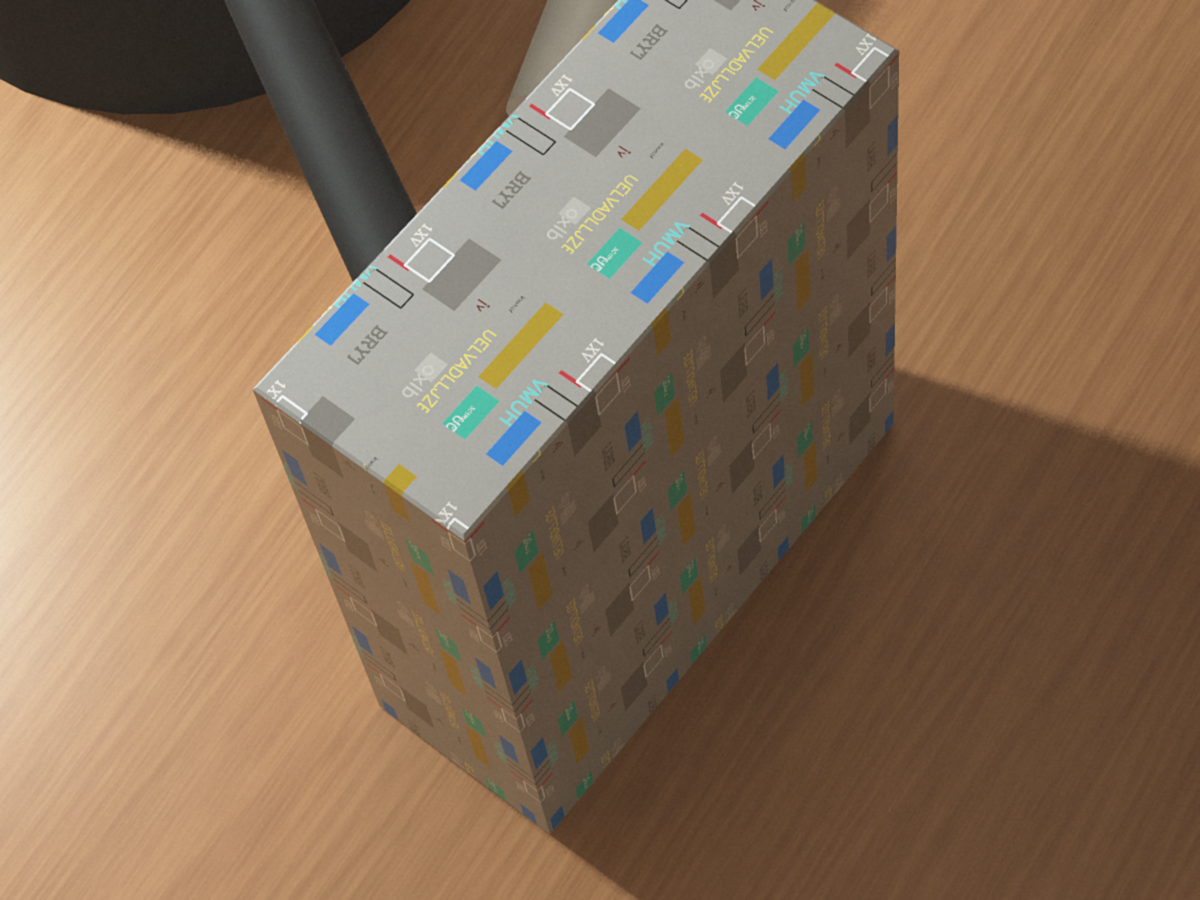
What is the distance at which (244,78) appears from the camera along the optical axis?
0.894 meters

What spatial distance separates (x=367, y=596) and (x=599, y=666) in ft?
0.214

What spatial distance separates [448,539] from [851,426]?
20.4cm

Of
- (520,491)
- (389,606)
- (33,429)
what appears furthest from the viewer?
(33,429)

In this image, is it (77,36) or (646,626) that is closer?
(646,626)

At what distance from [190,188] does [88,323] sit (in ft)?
0.180

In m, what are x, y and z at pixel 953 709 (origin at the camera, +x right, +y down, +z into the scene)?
(0.097, 0.072, 0.791)

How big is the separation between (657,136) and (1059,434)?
8.49 inches

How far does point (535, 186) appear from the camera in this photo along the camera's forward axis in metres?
0.657

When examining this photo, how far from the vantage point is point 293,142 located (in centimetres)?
74.1

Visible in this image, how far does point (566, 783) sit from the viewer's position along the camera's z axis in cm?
77.0

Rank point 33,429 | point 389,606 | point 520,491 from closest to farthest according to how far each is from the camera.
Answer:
point 520,491
point 389,606
point 33,429

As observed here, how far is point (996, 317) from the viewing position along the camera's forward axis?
0.846 meters

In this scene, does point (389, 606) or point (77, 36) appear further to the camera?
point (77, 36)

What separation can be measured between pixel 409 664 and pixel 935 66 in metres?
0.275

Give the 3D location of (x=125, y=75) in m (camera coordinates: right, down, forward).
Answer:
(-0.146, -0.116, 0.885)

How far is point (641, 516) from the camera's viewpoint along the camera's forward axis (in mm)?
701

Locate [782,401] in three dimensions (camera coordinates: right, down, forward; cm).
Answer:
(4.7, -1.2, 73.9)

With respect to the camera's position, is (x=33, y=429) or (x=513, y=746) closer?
(x=513, y=746)

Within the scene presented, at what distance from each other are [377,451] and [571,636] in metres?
0.101

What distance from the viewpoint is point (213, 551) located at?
0.832m

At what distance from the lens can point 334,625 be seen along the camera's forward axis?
2.685ft

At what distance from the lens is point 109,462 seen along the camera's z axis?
84.9 centimetres
